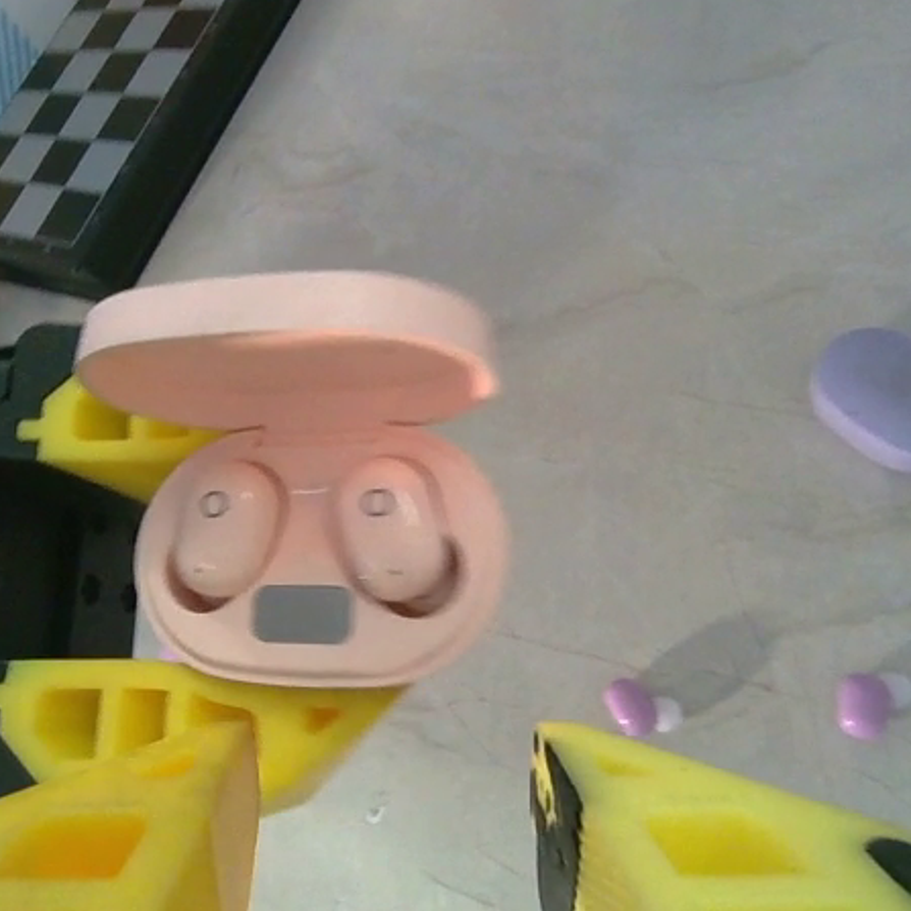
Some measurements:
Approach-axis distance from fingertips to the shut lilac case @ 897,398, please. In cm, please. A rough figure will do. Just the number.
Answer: 20
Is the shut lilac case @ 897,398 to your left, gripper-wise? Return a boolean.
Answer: False
